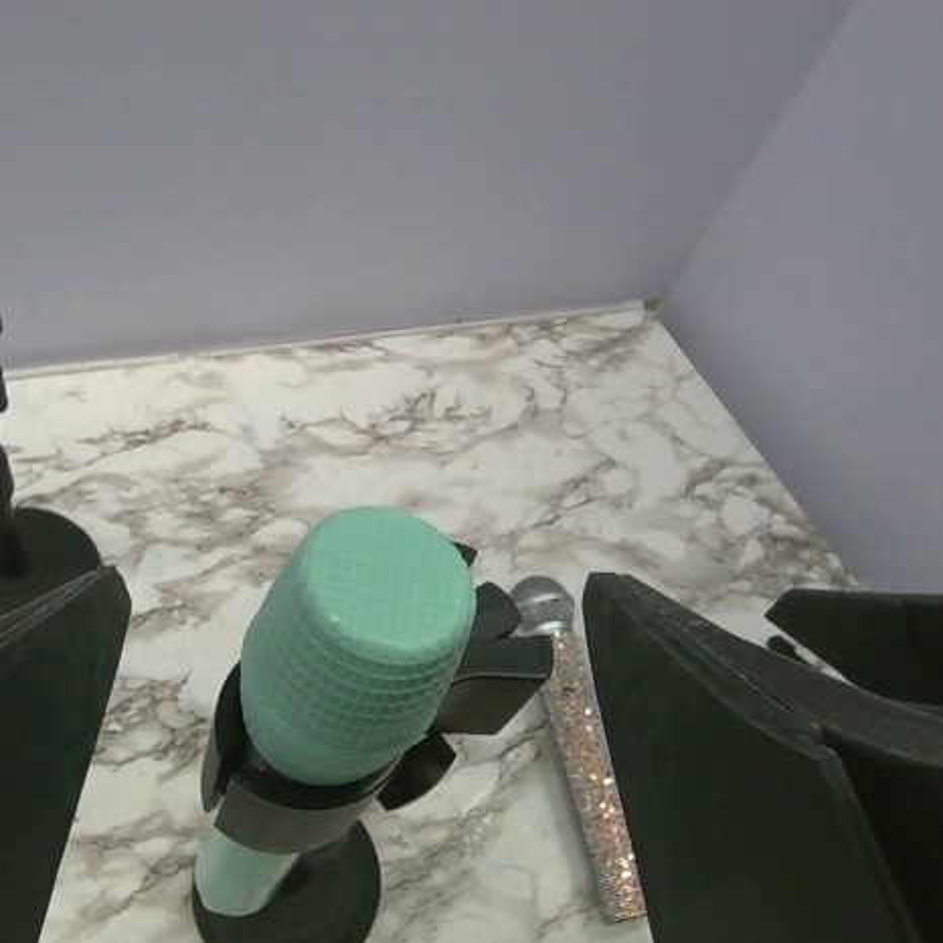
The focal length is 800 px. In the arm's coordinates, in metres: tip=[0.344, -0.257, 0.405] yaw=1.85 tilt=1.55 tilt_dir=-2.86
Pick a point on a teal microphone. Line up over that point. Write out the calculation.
Teal microphone: at (349, 658)
Where the gripper would land: (360, 595)
Error right in the picture ≈ -0.002 m
Error up in the picture ≈ -0.013 m
Picture right, in the arm's axes = (cos(yaw), sin(yaw)) = (cos(1.85), sin(1.85)) = (-0.276, 0.961)
Picture up, in the arm's axes = (-sin(yaw), cos(yaw)) = (-0.961, -0.276)
Move = error right × picture right + error up × picture up = -0.002 × (-0.276, 0.961) + (-0.013) × (-0.961, -0.276) = (0.013, 0.002) m
Goal = tip + move = (0.344, -0.257) + (0.013, 0.002) = (0.357, -0.255) m
Length of the move = √(0.013² + 0.002²) = 0.013 m
Lined up to begin with (within 0.02 m)? 0.013 < 0.02, so yes
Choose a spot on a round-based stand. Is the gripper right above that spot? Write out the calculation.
Round-based stand: at (288, 911)
Where the gripper would land: (360, 595)
Error right in the picture ≈ 0.035 m, after correcting for the viewing angle (in raw pixels, the point is left of the landing spot)
Error up in the picture ≈ 0.016 m, after correcting for the viewing angle (in raw pixels, the point is below the landing spot)
Picture right, in the arm's axes = (cos(yaw), sin(yaw)) = (cos(1.85), sin(1.85)) = (-0.276, 0.961)
Picture up, in the arm's axes = (-sin(yaw), cos(yaw)) = (-0.961, -0.276)
Move = error right × picture right + error up × picture up = 0.035 × (-0.276, 0.961) + 0.016 × (-0.961, -0.276) = (-0.025, 0.029) m
Goal = tip + move = (0.344, -0.257) + (-0.025, 0.029) = (0.319, -0.228) m
Length of the move = √((-0.025)² + 0.029²) = 0.038 m
Lined up (within 0.02 m)? 0.038 ≥ 0.02, so no
